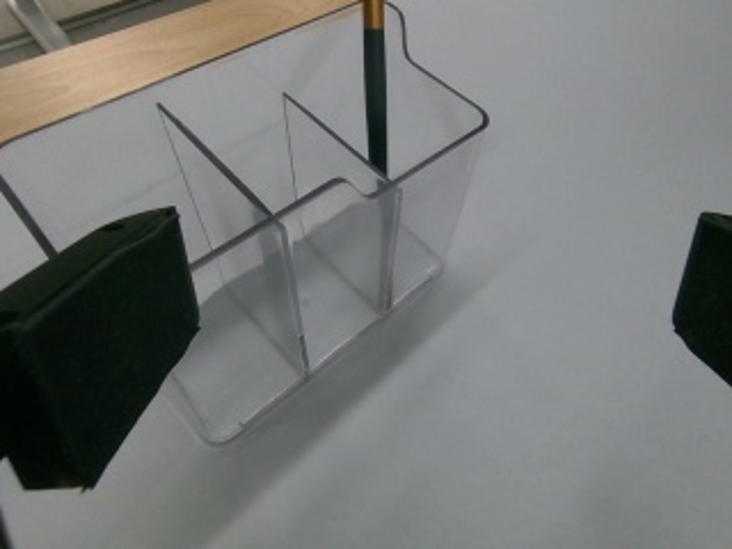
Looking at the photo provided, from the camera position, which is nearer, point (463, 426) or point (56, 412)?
point (56, 412)

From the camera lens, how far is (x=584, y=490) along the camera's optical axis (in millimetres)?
178

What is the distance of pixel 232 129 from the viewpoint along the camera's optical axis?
6.65 inches

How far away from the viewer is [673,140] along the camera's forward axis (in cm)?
28.8

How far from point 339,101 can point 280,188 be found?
1.66 inches

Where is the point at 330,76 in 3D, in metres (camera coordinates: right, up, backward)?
(-0.013, 0.074, -0.186)

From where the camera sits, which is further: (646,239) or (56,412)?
(646,239)

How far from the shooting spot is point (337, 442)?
7.34 inches

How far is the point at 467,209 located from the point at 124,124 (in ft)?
0.535

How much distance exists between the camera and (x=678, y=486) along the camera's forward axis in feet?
0.587

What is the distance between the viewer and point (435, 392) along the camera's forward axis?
0.649 feet

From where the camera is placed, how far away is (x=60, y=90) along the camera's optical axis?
0.322 meters

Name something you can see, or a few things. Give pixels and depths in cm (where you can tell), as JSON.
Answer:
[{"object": "clear divided organizer", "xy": [266, 229]}, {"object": "dark paintbrush", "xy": [376, 78], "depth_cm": 17.4}]

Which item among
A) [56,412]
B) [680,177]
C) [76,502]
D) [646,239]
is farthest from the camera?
[680,177]

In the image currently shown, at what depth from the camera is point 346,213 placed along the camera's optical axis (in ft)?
0.441

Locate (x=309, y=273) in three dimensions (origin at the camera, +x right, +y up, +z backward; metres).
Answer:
(-0.016, 0.000, -0.143)

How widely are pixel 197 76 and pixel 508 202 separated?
16.6 cm

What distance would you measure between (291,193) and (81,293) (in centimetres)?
15.3
